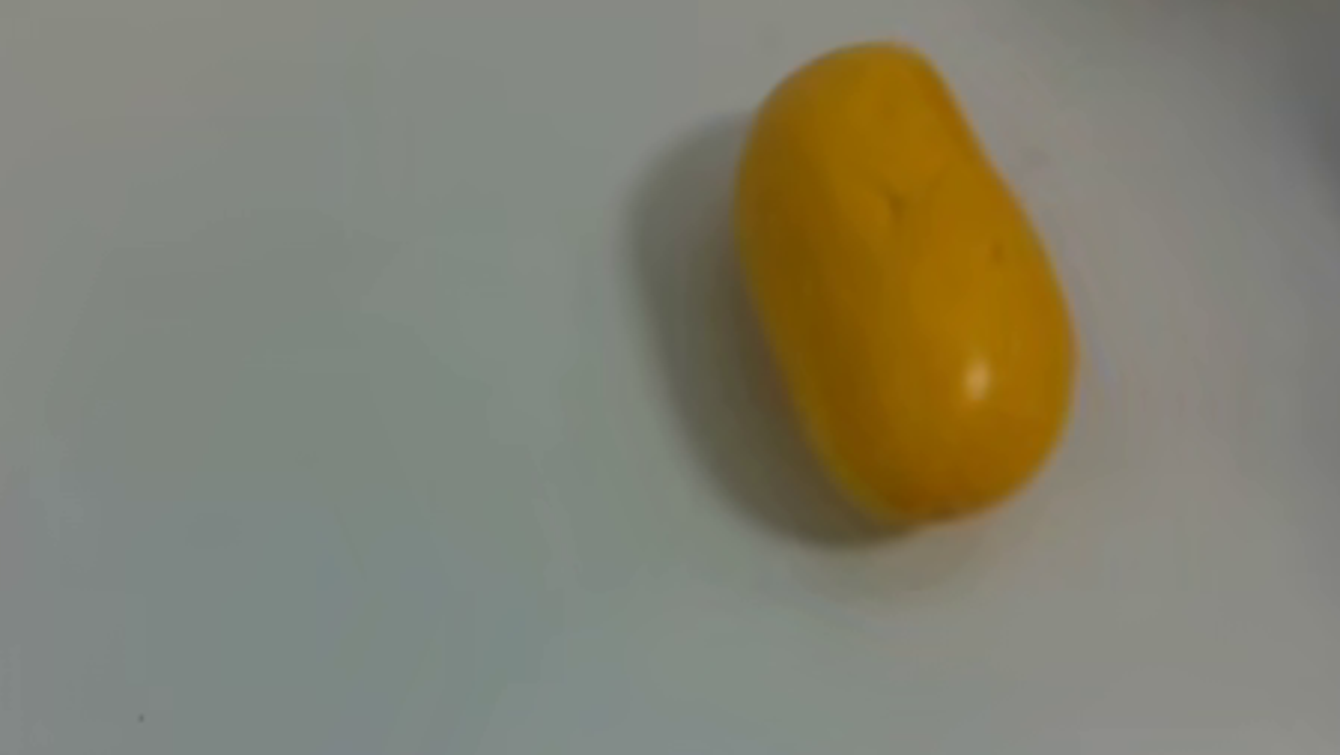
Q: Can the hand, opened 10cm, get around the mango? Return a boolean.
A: true
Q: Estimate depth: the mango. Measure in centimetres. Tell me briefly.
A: About 35.9cm.
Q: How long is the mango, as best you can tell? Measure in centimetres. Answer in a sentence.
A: I'd guess 10.3cm.
